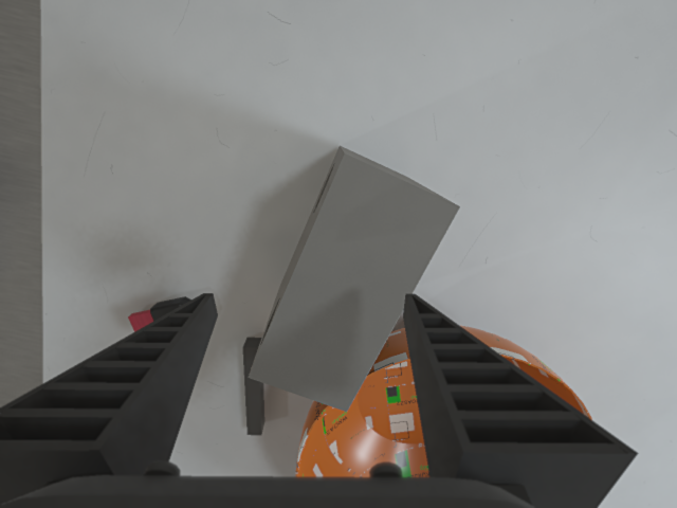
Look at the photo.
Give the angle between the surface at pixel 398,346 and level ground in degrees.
86°
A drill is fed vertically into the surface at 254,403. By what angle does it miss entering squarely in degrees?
1°
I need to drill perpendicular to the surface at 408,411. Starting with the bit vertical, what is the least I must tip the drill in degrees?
0°
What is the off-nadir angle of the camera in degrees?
18°
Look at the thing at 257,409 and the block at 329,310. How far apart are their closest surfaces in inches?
1.7 inches
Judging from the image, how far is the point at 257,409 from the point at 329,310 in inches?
6.5 inches
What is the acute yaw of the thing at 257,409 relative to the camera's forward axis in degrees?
5°
